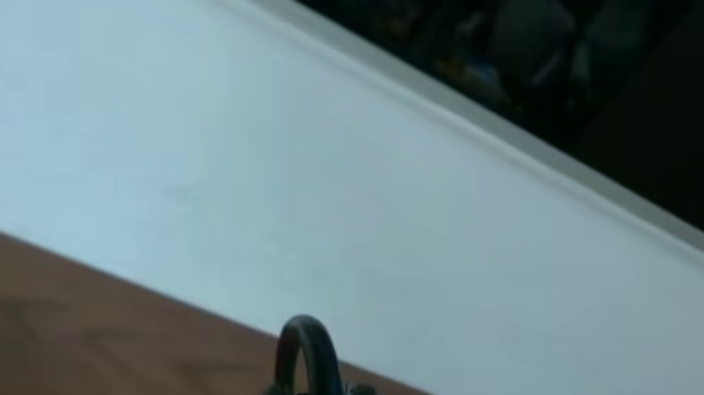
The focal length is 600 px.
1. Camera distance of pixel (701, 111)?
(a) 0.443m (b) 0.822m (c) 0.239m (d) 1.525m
b
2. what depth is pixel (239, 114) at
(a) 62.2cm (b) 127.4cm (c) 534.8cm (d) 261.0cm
a
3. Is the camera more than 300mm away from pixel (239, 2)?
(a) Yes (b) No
a
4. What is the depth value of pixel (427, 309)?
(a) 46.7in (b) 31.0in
b
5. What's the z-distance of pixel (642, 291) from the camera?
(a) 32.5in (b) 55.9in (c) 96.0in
a
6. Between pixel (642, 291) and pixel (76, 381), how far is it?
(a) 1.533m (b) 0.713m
b
